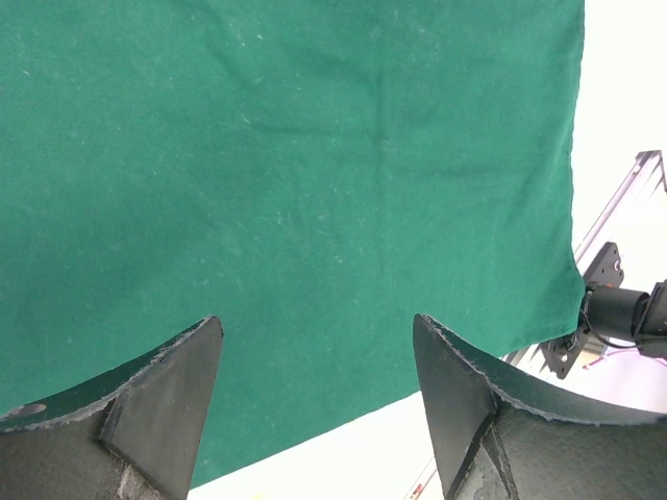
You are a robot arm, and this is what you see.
1. Of the point at x=413, y=261 and the point at x=87, y=254, which sits deeper in the scene?
The point at x=413, y=261
2. Estimate the true distance between the point at x=463, y=308 and the point at x=602, y=185.
About 0.32 meters
3. Of the point at x=89, y=206 and the point at x=263, y=239, which lies nearer to the camera?
The point at x=89, y=206
4. Work out how far the point at x=263, y=239 is from the point at x=413, y=261.
About 0.14 meters
5. How far is the point at x=602, y=185 from me, looking through this camera?
About 0.54 meters
